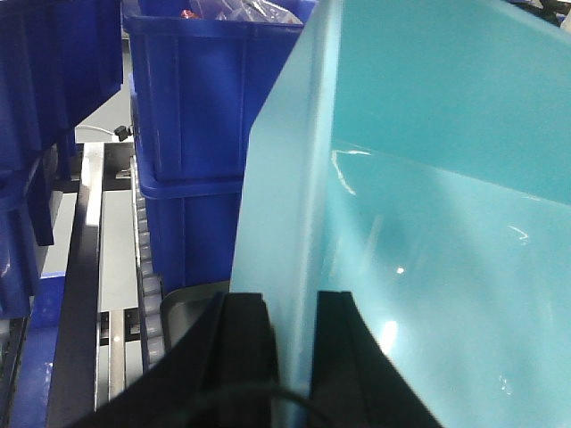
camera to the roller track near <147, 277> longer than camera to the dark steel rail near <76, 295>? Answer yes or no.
yes
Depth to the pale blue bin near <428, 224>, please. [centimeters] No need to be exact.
Roughly 23 centimeters from the viewpoint.
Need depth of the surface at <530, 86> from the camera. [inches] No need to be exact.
It's roughly 10 inches from the lens.
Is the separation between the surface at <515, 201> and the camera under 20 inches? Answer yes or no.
yes
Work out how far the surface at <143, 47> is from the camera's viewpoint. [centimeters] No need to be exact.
It's about 41 centimeters away.
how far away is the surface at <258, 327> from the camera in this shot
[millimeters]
Estimated at 106 millimeters.
